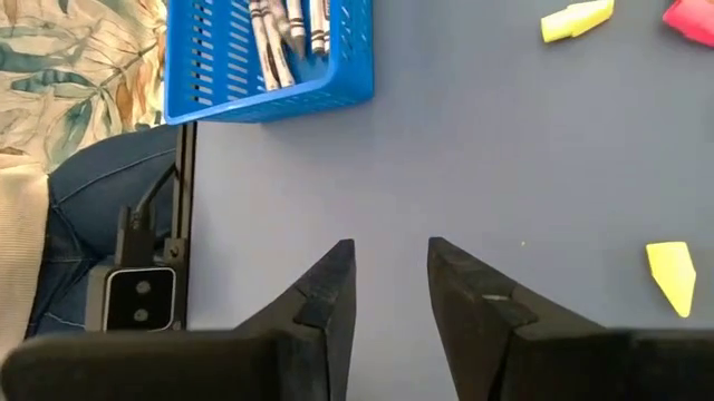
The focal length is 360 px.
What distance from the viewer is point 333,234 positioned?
8.18 inches

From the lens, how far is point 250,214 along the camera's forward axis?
0.792 feet

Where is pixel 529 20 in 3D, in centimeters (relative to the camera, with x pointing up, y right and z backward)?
(8.1, 7.8, -16.3)

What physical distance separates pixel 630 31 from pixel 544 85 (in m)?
0.04

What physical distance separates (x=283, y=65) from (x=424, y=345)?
6.97 inches

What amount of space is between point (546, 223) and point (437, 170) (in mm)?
54

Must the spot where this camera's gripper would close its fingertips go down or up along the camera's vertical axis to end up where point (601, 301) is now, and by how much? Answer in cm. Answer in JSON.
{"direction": "down", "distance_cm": 2.2}

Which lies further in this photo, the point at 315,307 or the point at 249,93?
the point at 249,93

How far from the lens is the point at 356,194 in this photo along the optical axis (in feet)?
0.66

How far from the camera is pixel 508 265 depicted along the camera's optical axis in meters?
0.16

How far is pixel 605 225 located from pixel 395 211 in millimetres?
91

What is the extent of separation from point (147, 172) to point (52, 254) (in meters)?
0.20

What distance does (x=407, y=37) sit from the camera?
0.636 feet

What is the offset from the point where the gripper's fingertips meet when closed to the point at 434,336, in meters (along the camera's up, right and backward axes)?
(-0.048, 0.027, -0.065)

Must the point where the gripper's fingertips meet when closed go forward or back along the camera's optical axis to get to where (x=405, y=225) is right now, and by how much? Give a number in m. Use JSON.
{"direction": "forward", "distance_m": 0.077}

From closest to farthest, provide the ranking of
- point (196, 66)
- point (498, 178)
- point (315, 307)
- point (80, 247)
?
1. point (315, 307)
2. point (498, 178)
3. point (196, 66)
4. point (80, 247)

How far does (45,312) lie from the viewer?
56.7cm

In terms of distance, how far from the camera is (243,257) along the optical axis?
24.2 centimetres

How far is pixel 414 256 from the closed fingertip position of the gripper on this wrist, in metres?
0.08

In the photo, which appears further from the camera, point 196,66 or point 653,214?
point 196,66

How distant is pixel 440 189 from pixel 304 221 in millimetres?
85

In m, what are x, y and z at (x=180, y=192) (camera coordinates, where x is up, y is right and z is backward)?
(0.005, -0.135, -0.277)

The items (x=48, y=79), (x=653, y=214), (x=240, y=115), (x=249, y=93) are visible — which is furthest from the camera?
(x=48, y=79)

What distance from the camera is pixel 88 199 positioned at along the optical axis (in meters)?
0.58

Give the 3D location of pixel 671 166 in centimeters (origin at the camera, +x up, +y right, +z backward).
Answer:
(1.2, 11.8, -13.4)

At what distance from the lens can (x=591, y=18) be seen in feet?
0.47

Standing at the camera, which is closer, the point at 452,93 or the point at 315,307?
the point at 315,307
